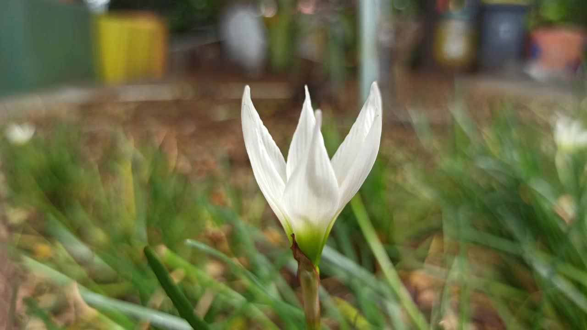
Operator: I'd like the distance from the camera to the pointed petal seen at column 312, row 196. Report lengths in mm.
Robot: around 162 millimetres
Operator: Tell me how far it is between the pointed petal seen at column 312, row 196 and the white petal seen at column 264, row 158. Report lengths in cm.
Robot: around 1.4 centimetres
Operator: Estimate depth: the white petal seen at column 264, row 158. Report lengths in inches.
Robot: around 6.5 inches
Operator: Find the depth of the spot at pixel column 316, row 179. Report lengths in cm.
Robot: around 15.9 centimetres
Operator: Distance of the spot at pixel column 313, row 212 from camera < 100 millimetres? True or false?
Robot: false
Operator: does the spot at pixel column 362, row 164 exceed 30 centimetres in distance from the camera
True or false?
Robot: false
